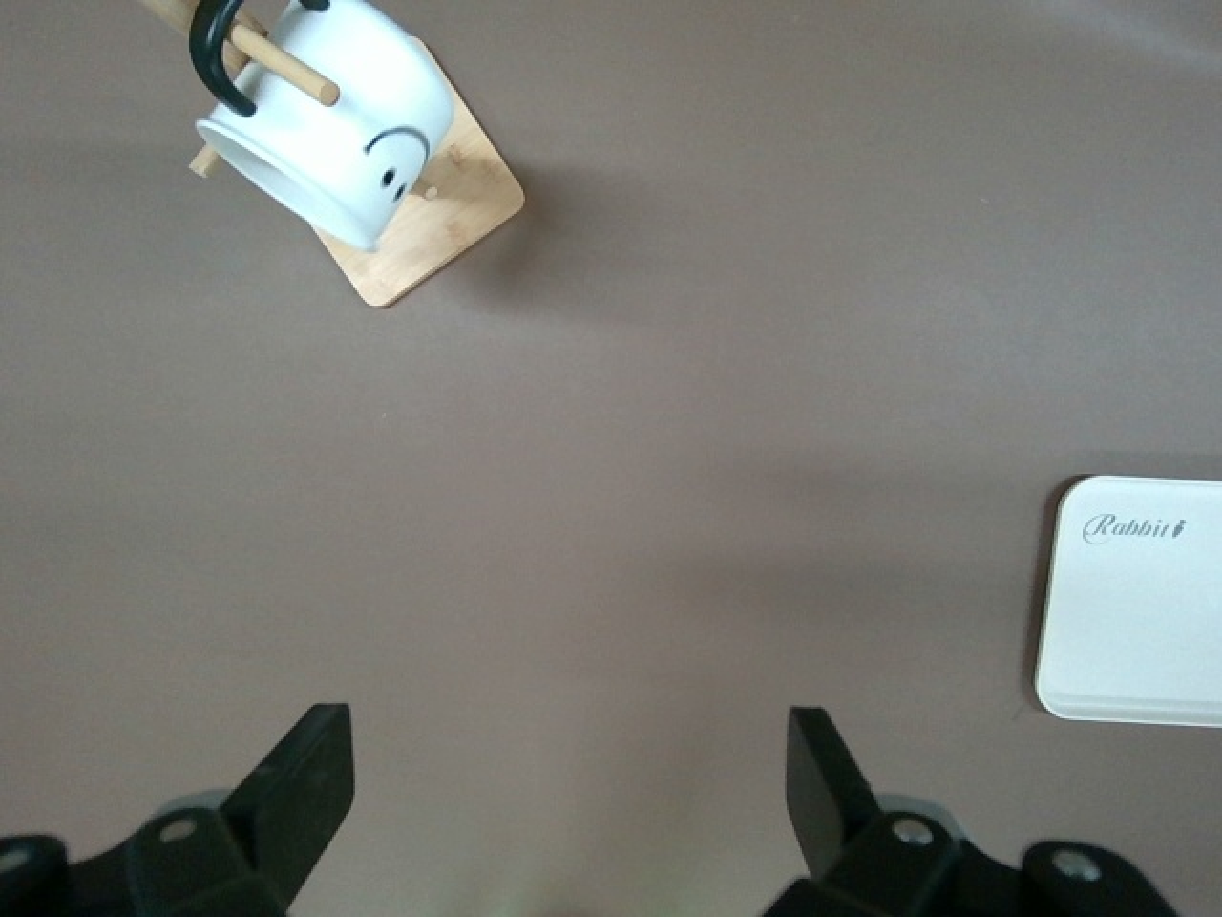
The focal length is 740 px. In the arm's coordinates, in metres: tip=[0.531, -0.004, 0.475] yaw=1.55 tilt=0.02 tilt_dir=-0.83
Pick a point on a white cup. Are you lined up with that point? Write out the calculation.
White cup: at (340, 163)
Spot straight below the gripper: (614, 481)
Error right in the image ≈ -0.115 m
Error up in the image ≈ 0.184 m
Image right, in the arm's axes = (cos(yaw), sin(yaw)) = (cos(1.55), sin(1.55)) = (0.021, 1.000)
Image up, in the arm's axes = (-sin(yaw), cos(yaw)) = (-1.000, 0.021)
Move = error right · image right + error up · image up = -0.115 · (0.021, 1.000) + 0.184 · (-1.000, 0.021) = (-0.186, -0.111) m
New position = tip + move = (0.531, -0.004) + (-0.186, -0.111) = (0.345, -0.115) m
Distance to move = √((-0.186)² + (-0.111)²) = 0.217 m
Lined up (within 0.02 m)? 0.217 ≥ 0.02, so no
